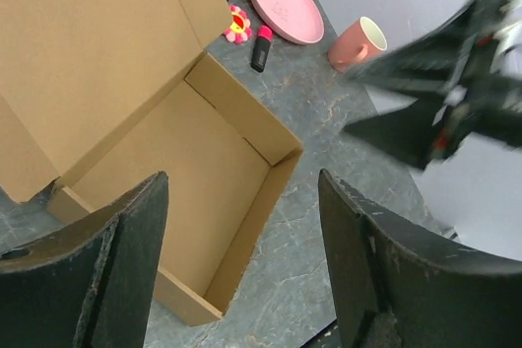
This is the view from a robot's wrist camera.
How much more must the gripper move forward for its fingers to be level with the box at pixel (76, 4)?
Something like 0.224 m.
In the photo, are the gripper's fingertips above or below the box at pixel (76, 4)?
In the photo, the gripper's fingertips are below the box at pixel (76, 4).
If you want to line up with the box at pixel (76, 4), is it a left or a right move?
My answer: left.
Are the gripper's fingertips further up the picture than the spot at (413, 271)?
Yes.
